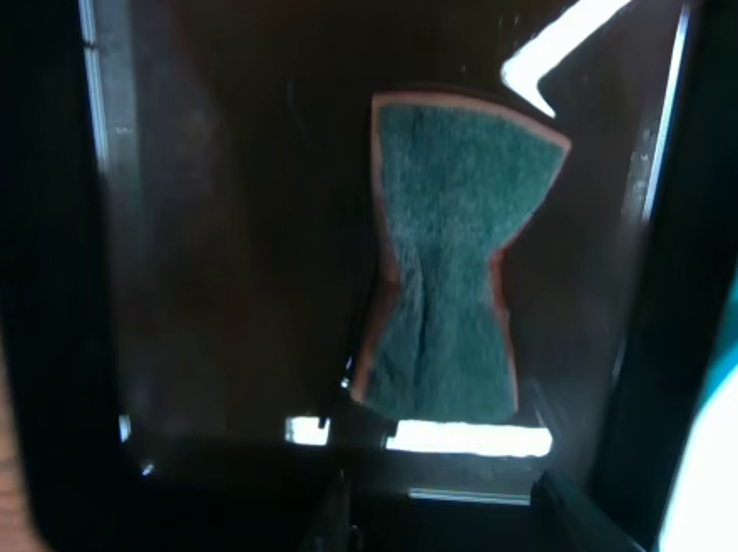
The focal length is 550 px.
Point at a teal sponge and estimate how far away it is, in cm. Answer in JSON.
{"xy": [467, 159], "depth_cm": 13.7}
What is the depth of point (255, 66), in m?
0.15
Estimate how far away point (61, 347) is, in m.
0.16
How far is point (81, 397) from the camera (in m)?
0.17
